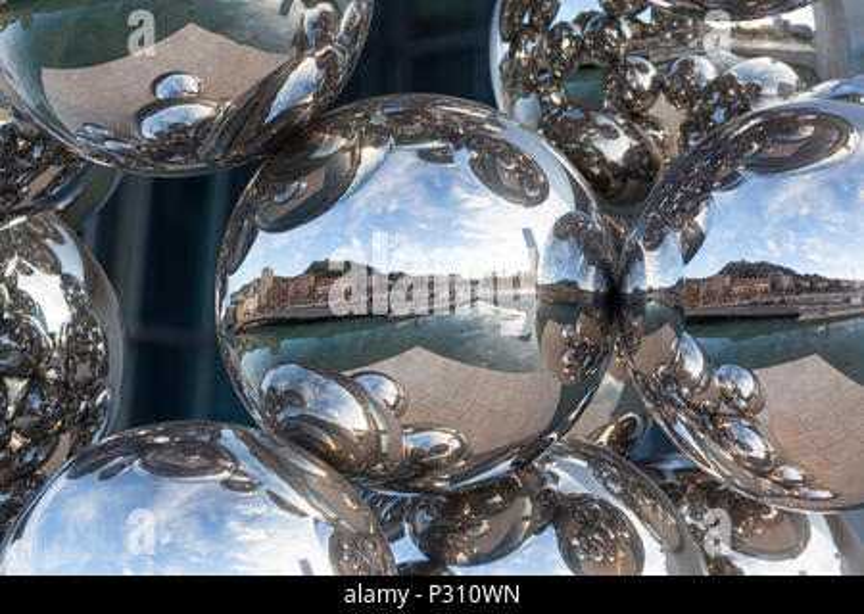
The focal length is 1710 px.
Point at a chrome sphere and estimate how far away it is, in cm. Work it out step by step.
Location: (417, 294)
Endpoints: (229, 225), (605, 359)
Span in the image = sqrt((605 - 229)^2 + (359 - 225)^2) = 399 px
Actual span: about 100.0 cm
Distance from the camera = focal length * actual span / span in the image = 1710 * 100.0 / 399 = 428.6 cm
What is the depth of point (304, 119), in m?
4.50
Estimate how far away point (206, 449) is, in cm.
417.2
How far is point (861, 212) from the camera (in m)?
4.03
